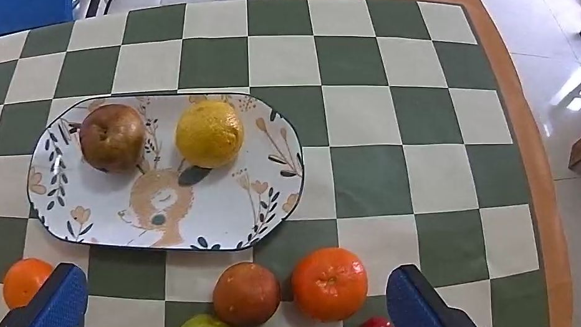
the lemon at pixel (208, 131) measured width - 59 millimetres
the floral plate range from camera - 363 millimetres
